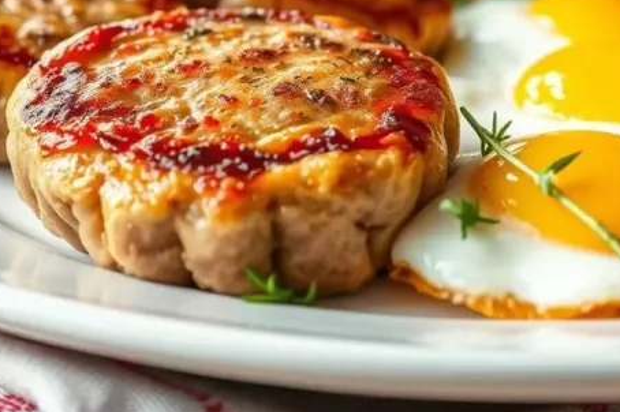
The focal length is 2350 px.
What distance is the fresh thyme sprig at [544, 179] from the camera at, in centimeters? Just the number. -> 41.3
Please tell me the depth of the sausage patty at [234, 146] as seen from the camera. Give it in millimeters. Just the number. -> 411
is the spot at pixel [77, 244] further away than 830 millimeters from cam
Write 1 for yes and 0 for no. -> 0
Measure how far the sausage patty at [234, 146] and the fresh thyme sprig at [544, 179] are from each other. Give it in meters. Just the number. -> 0.055
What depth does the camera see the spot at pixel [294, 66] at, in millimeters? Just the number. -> 439
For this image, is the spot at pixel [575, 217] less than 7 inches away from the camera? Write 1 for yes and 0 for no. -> 0
